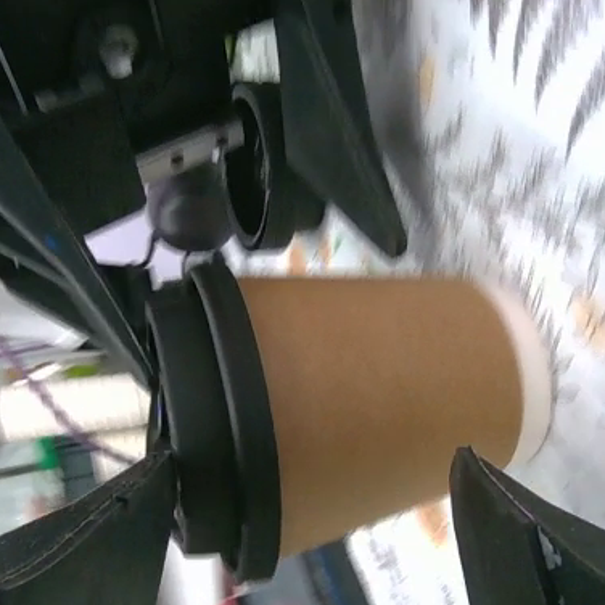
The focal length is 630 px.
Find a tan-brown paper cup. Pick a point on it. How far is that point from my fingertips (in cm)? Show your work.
Where the fingertips would meet: at (313, 466), depth ≈ 14.9 cm
Tan-brown paper cup: at (391, 374), depth ≈ 15.7 cm
Forward = object depth − fingertip depth = 15.7 − 14.9 = 0.8 cm
Right of the fingertips ≈ 1.9 cm
Down from the fingertips ≈ -2.2 cm
Total distance = √(forward² + right² + down²) = √(0.8² + 1.9² + (-2.2)²) = 3.0 cm
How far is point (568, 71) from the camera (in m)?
0.152
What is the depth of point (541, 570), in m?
0.092
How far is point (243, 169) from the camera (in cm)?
35.7
